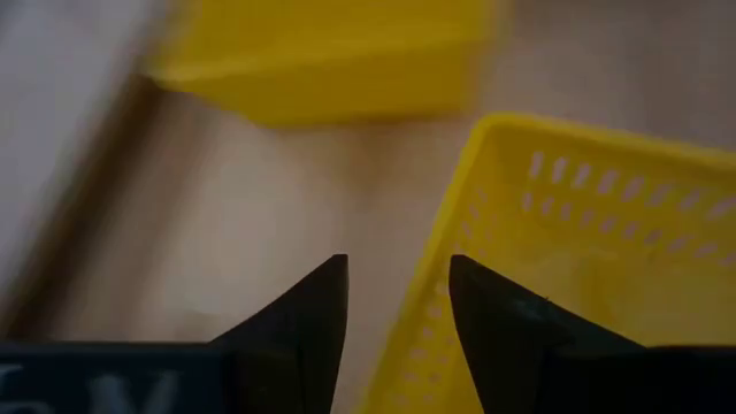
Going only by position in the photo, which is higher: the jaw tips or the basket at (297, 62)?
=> the basket at (297, 62)
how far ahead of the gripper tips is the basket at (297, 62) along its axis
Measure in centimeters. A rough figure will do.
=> 7
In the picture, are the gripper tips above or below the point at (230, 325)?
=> above
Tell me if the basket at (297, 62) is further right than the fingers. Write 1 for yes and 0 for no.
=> 0
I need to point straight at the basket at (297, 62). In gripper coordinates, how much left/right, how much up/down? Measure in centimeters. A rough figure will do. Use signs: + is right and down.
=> (-4, -6)
